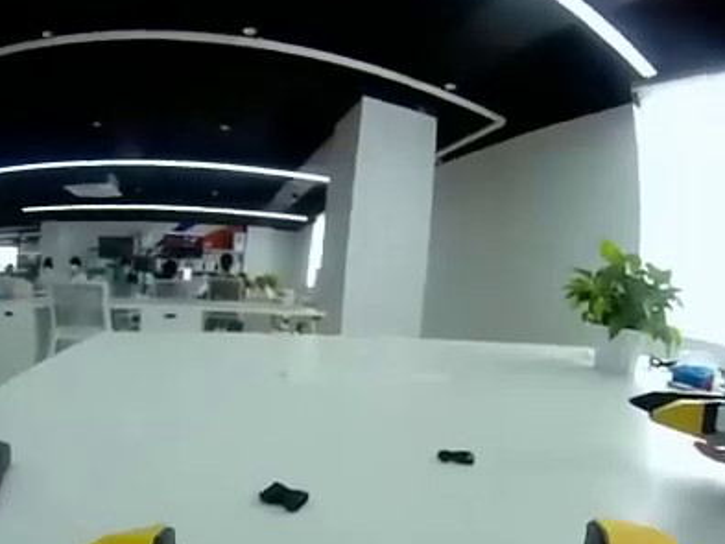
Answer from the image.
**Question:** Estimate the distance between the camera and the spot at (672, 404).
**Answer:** The depth is 0.8 ft.

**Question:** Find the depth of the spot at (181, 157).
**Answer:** Roughly 15.7 ft from the viewpoint.

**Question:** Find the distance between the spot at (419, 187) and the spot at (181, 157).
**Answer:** Approximately 10.6 ft.

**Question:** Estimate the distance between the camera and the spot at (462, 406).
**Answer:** I'd estimate 1.7 ft.

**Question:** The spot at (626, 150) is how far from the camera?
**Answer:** 7.5 ft, roughly.

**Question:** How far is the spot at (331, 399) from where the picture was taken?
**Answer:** I'd say 1.7 ft.

